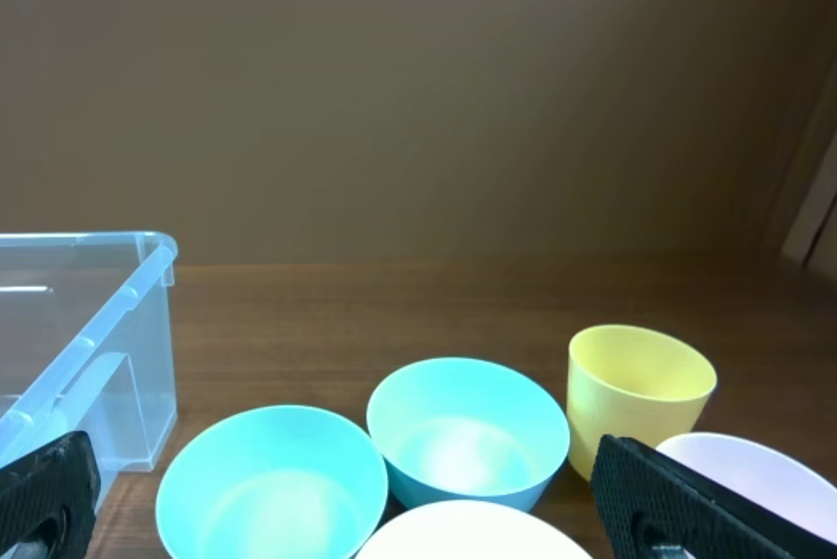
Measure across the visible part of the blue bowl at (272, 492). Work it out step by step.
Real size ≈ 11.8 cm
Opposite edges: (162, 482), (386, 482)
Size in the image = 386 − 162 = 224 px
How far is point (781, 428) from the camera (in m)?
0.369
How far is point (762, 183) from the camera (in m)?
0.629
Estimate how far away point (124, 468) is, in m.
0.330
